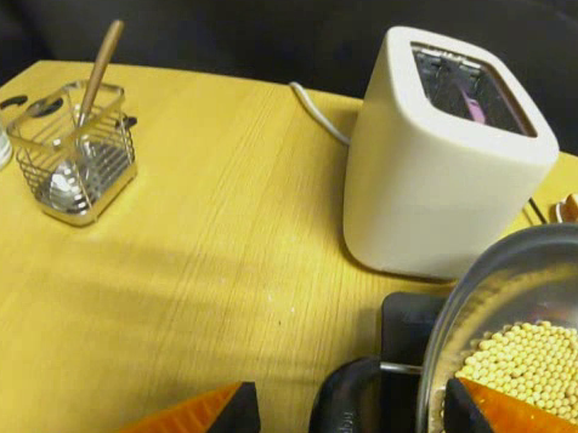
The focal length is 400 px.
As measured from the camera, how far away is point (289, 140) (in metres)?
0.452

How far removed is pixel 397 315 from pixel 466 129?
14.1cm

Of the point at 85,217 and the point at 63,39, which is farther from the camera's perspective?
the point at 63,39

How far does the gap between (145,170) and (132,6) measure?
385mm

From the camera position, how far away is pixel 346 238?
1.075ft

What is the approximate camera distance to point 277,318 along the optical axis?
0.951 feet

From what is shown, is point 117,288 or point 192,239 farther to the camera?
point 192,239

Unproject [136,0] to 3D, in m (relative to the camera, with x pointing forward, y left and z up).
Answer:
(0.518, 0.271, 0.394)

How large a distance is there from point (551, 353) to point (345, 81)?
0.554m

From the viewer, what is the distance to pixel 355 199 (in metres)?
0.309

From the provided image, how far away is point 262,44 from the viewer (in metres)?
0.580

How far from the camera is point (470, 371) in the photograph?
0.198 m

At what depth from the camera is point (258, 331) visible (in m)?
0.280

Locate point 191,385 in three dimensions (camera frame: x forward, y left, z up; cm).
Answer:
(24.3, 7.2, -13.0)

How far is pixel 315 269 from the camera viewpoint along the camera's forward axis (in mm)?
327

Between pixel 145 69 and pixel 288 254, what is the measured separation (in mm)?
420

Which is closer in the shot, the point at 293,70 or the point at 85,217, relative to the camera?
the point at 85,217

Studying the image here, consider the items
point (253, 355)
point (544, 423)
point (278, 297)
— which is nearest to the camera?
point (544, 423)

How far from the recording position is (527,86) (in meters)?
0.552

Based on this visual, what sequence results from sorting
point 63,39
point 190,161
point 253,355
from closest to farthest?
point 253,355 → point 190,161 → point 63,39

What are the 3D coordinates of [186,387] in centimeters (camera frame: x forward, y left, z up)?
(24.1, 7.5, -13.1)

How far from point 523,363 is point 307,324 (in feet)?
0.524

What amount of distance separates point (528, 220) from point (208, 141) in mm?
372
